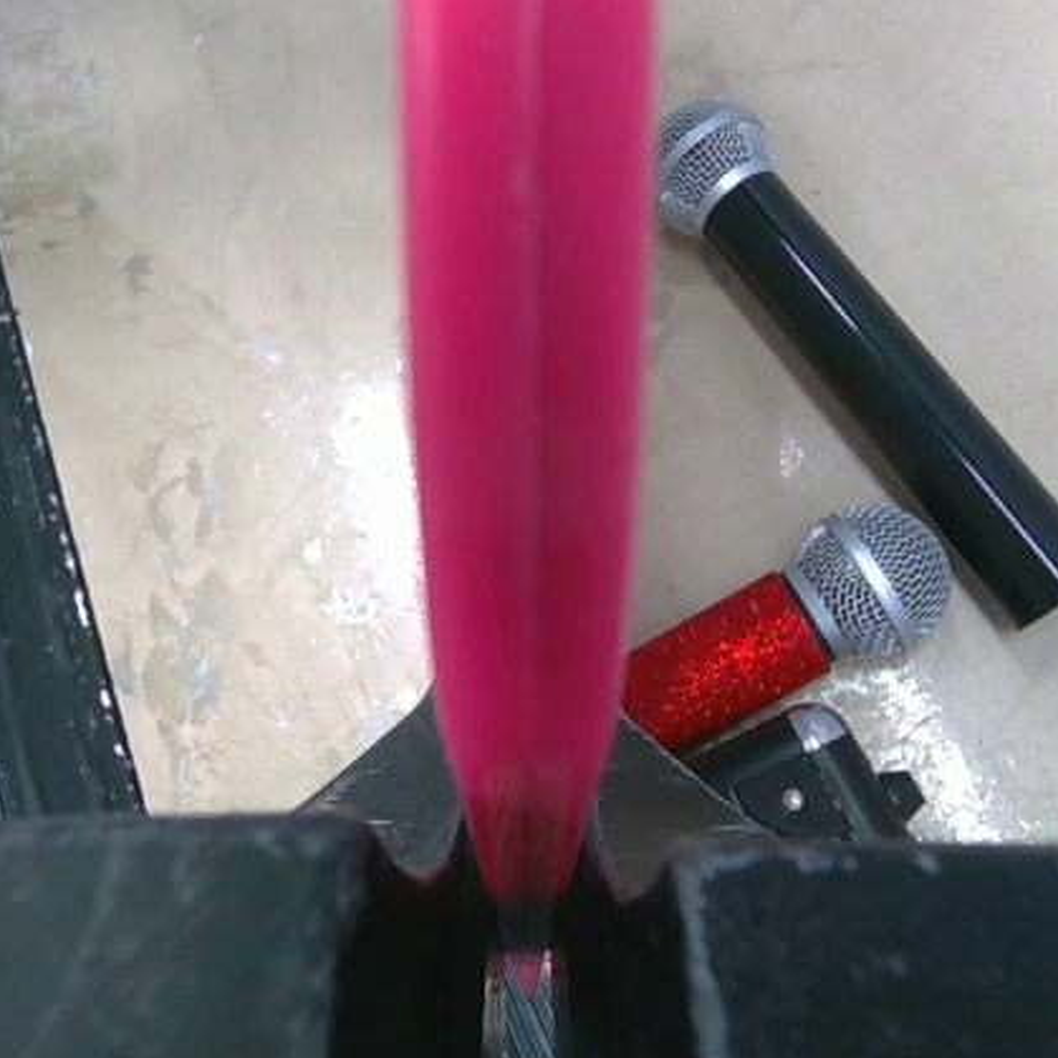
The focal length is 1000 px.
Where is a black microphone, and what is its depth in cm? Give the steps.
Pixel: (723, 190)
Endpoints: (669, 118), (1057, 606)
Apparent size = sqrt((1057 - 669)**2 + (606 - 118)**2) = 623 px
True size ~ 22.2 cm
Depth = focal length * true size / apparent size = 1000 * 22.2 / 623 = 35.6 cm
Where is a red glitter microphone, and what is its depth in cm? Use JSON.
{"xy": [862, 592], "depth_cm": 30.7}
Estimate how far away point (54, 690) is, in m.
0.43
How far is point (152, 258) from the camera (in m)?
0.48
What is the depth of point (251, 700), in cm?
41.0
